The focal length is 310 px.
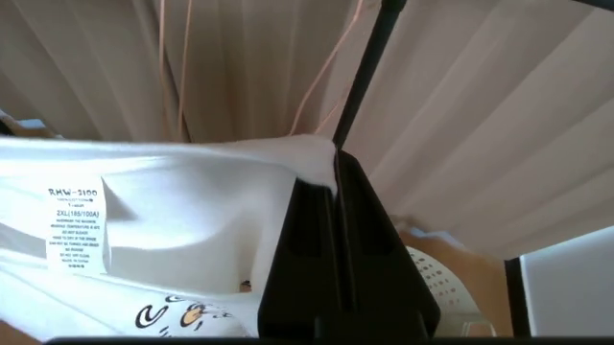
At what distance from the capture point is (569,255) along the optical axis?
0.952 metres

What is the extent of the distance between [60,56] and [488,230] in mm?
1457

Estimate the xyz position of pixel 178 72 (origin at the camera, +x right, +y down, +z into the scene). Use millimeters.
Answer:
(-337, -265, 819)

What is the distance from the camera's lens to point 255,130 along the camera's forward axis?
99.7cm

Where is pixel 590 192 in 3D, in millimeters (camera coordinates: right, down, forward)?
(763, 54, 824)

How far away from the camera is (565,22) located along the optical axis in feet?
1.625

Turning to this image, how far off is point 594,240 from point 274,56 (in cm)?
104.1

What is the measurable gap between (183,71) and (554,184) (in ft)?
3.401

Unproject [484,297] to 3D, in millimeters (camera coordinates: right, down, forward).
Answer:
(695, 491, 1203)

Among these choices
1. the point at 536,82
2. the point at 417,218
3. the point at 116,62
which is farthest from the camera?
the point at 417,218

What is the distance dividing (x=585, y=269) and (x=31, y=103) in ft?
5.934

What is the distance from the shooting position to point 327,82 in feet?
2.508

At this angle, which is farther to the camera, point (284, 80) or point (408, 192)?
point (408, 192)

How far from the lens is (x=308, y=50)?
674 mm

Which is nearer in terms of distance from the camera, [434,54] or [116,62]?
[434,54]

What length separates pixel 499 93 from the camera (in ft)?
2.073

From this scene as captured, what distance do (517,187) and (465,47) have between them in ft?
1.685

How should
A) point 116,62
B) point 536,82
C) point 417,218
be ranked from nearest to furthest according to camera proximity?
point 536,82
point 116,62
point 417,218

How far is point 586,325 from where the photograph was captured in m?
0.853

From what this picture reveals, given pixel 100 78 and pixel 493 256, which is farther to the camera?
pixel 493 256

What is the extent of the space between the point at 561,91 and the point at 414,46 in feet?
0.977

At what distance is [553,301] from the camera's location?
96.2 cm

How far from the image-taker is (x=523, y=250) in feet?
3.981
